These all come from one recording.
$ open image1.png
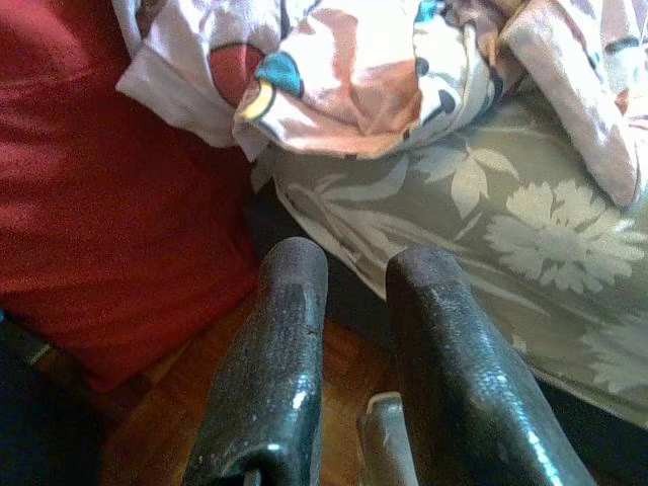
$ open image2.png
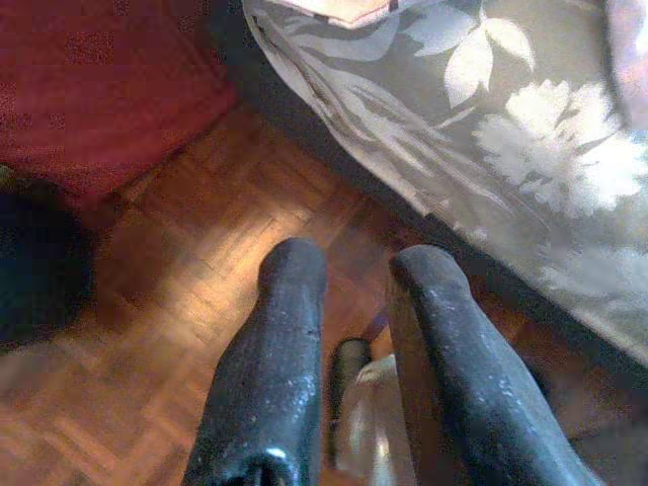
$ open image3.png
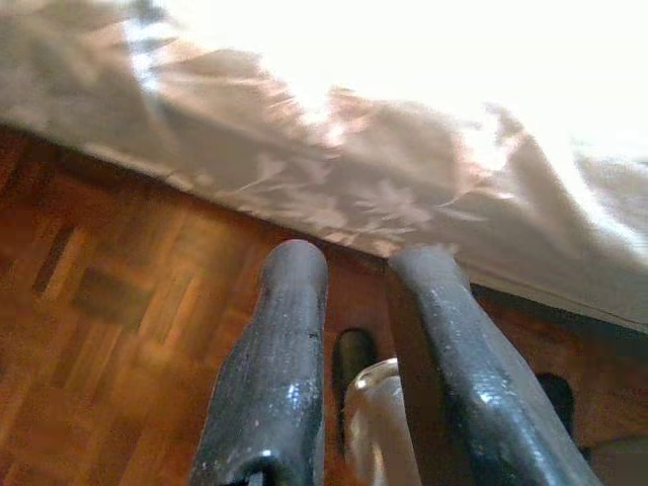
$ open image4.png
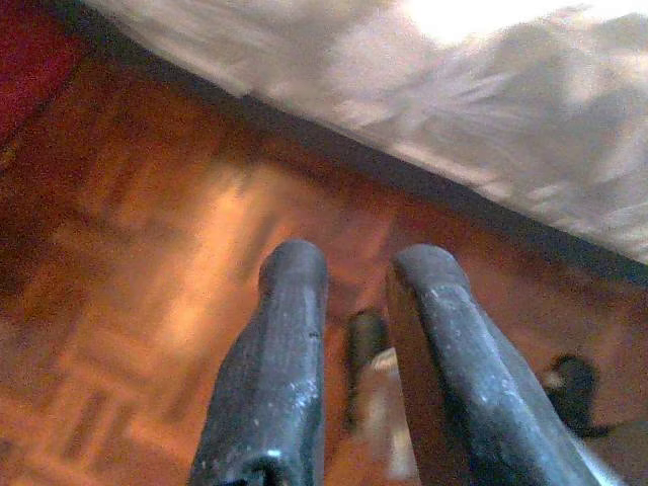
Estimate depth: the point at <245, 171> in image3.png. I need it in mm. about 373 mm
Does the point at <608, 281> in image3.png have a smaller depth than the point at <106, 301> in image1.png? yes
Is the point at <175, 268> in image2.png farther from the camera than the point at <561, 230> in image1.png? yes
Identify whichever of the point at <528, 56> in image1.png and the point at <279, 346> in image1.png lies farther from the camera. the point at <528, 56> in image1.png
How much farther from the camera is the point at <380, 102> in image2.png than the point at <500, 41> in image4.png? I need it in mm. 49 mm
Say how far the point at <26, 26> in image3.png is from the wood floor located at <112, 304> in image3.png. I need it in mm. about 511 mm
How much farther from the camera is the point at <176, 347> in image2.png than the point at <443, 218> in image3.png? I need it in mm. 322 mm
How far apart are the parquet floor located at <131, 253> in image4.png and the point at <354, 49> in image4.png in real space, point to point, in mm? about 556 mm
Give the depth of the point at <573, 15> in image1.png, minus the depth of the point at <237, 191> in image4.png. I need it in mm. -411 mm
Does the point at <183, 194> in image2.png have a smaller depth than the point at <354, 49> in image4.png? no
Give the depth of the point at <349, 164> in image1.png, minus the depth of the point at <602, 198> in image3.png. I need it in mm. 127 mm
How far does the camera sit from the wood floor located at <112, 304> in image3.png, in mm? about 713 mm
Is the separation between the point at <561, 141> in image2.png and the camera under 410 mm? yes
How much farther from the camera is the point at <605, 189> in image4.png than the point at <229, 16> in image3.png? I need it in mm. 66 mm
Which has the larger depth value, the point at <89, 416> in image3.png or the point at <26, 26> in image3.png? the point at <89, 416> in image3.png
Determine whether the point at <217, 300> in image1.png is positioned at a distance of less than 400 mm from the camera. no
